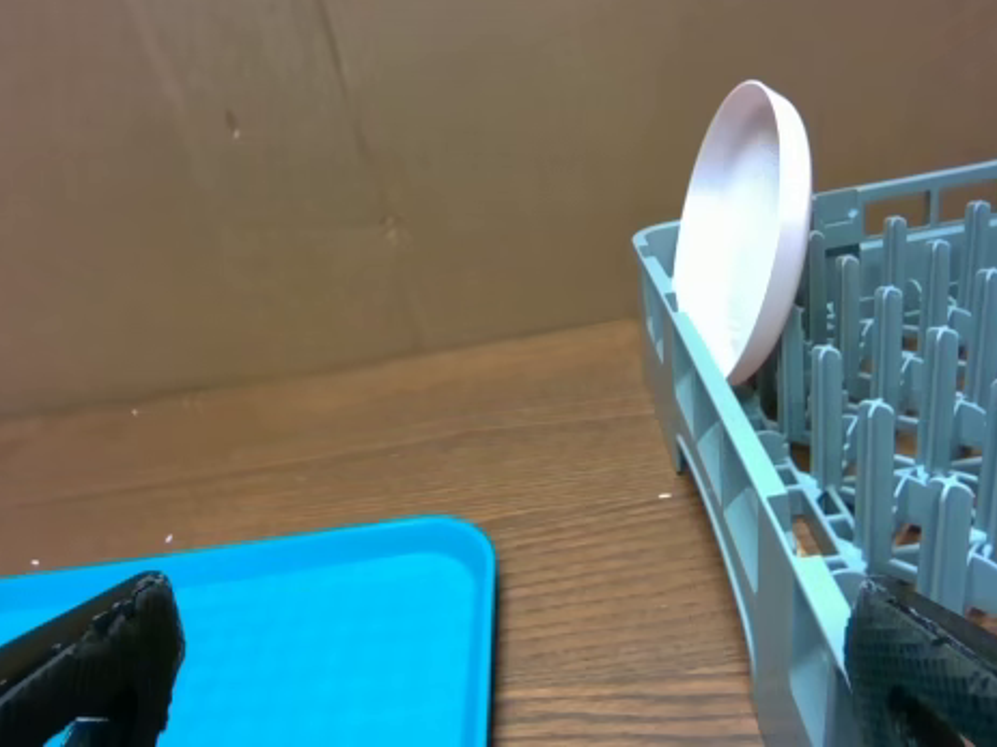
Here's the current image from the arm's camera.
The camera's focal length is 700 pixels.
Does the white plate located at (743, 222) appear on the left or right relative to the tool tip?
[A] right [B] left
A
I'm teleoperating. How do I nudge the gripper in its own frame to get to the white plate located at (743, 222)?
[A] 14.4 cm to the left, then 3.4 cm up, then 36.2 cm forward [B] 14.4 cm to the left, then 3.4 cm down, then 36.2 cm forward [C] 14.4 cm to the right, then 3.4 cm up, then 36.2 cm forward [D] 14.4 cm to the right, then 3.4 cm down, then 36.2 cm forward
D
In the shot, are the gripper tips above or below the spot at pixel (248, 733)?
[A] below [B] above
B
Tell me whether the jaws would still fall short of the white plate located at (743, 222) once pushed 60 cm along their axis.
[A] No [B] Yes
A
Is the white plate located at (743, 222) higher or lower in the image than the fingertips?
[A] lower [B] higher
B
